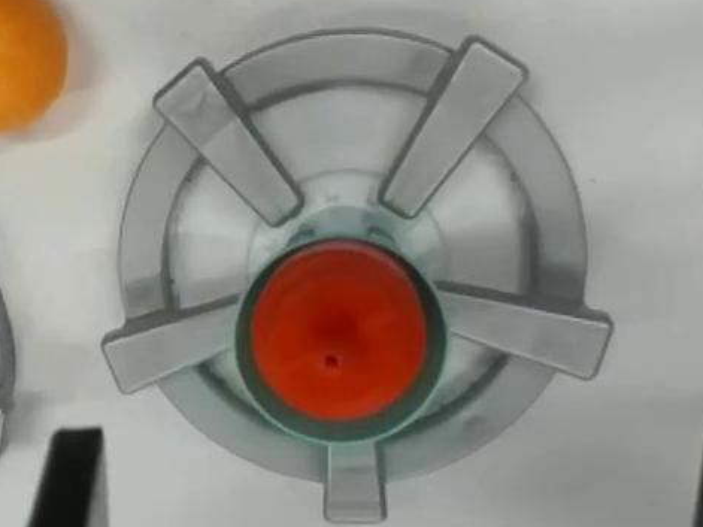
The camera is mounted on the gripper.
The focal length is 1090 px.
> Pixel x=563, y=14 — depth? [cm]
Roughly 30.5 centimeters.
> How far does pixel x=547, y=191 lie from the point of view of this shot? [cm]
Somewhere near 30.6 centimeters.
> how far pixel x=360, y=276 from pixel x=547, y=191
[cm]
It comes to 10.2 centimeters.
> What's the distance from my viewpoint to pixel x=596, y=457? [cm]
I'd say 33.1 centimeters.
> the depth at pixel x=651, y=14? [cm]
30.5 centimeters, roughly.
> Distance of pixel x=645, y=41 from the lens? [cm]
Roughly 30.6 centimeters from the viewpoint.
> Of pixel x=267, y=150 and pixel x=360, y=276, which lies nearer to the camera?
Pixel x=360, y=276, by the look of it.
